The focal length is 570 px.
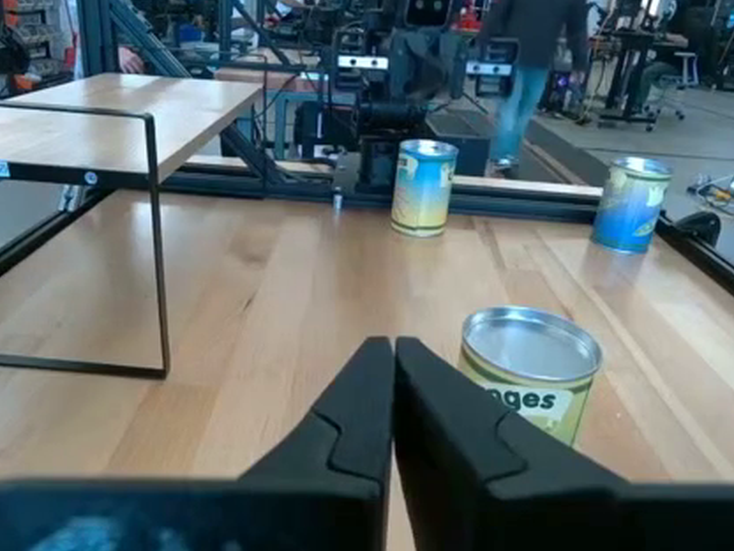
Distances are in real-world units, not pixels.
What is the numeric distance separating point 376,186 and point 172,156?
1.407 feet

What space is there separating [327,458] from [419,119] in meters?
0.702

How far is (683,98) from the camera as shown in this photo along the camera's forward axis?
17.758 feet

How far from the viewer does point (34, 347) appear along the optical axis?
1.337ft

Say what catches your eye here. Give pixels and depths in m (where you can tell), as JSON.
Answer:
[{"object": "person", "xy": [531, 41]}, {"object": "table", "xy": [283, 297], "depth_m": 0.511}]

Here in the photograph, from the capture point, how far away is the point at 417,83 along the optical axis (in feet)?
1.772

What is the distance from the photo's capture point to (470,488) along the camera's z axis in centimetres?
6.5

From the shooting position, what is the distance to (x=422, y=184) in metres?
0.659

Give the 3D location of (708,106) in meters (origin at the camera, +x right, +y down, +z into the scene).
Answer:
(3.067, -1.520, 5.295)

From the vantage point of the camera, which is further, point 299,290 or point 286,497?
point 299,290

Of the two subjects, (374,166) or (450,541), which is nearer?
(450,541)

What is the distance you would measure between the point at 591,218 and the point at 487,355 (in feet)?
1.865

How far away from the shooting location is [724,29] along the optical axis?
4913 mm

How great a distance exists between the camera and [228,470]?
31.9cm

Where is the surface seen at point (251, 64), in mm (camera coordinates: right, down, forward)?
(-423, -768, 2054)

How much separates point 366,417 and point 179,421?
310 mm

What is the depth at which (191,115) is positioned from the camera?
0.483 m

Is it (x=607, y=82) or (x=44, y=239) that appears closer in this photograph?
(x=44, y=239)
